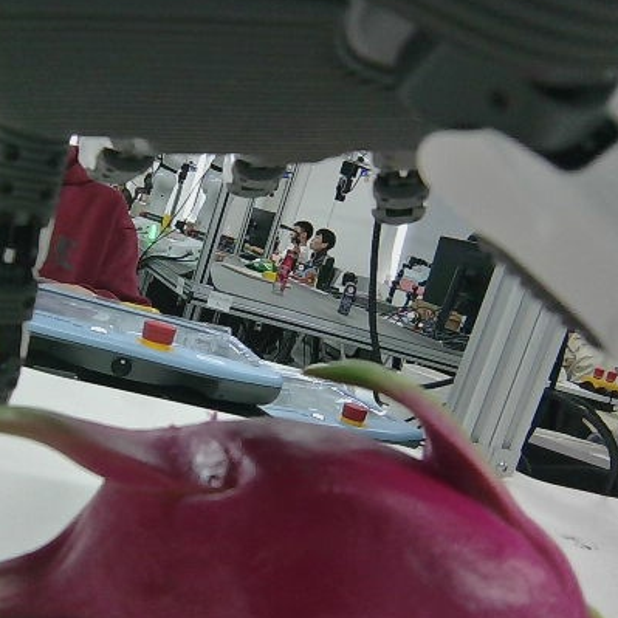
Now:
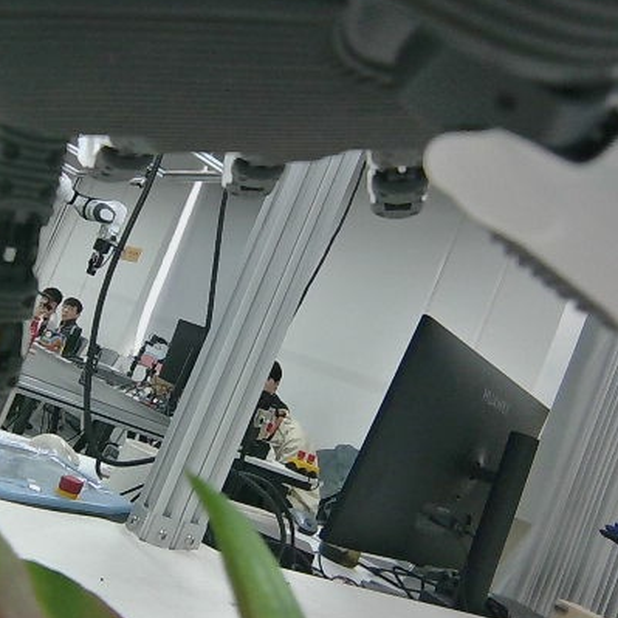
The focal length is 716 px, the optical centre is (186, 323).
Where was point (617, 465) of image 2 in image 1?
out of view
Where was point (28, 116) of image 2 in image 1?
on the gripper
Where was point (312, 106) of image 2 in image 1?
on the gripper
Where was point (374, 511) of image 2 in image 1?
out of view
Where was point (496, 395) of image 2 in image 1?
out of view
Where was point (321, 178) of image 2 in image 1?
out of view
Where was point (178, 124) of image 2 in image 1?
on the gripper
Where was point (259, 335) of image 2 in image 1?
hidden
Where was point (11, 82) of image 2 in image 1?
on the gripper
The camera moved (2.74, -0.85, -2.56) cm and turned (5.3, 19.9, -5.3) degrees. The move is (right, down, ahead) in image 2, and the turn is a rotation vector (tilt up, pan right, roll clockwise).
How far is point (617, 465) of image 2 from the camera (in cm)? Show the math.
Same point in image 1: out of view, so can't triangulate
Estimated depth: about 219.1 cm
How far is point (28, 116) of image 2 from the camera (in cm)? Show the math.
Same point in image 1: it moves with the camera, so can't triangulate
Estimated depth: about 9.8 cm
